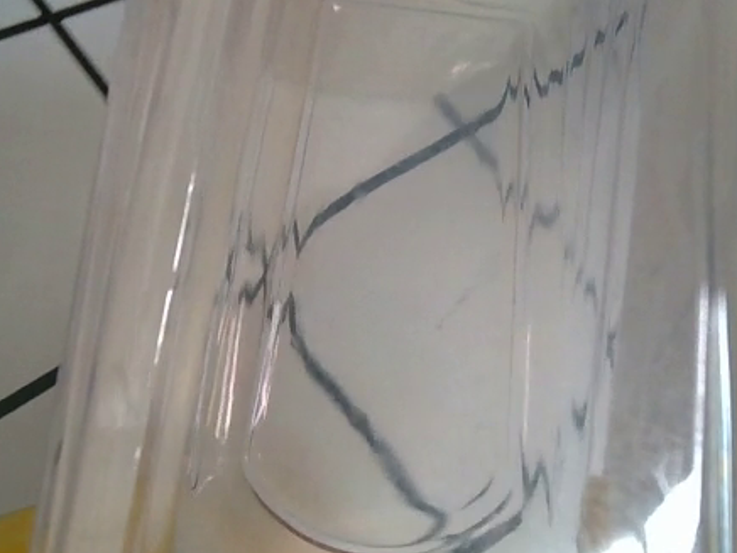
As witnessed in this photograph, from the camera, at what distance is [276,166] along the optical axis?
0.677 feet

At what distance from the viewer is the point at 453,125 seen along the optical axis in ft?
0.761

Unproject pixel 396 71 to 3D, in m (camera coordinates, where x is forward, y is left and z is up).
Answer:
(0.226, -0.010, 0.069)

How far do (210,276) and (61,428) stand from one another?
54 millimetres

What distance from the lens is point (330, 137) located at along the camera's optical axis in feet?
0.708

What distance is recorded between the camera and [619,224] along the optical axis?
24.0cm

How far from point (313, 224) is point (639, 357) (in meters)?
0.115

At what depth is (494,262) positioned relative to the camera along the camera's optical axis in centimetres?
21.8

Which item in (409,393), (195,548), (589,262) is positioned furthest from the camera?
(589,262)

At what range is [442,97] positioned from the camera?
233 millimetres

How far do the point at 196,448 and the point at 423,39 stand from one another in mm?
151

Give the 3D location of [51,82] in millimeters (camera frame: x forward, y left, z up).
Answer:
(198, 95, 58)

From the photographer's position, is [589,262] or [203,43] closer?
[203,43]

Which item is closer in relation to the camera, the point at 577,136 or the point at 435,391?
the point at 435,391

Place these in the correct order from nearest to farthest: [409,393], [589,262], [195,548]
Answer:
[195,548] → [409,393] → [589,262]

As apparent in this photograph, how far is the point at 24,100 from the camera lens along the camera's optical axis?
0.192 m

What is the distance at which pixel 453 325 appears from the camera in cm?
20.5

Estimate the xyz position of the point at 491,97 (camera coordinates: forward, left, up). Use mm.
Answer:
(240, -44, 64)

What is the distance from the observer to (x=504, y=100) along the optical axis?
0.241 m

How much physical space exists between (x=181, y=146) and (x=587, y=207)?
14.0cm

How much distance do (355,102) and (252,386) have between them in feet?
0.332

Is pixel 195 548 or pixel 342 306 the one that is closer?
pixel 195 548

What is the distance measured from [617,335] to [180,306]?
0.140 m
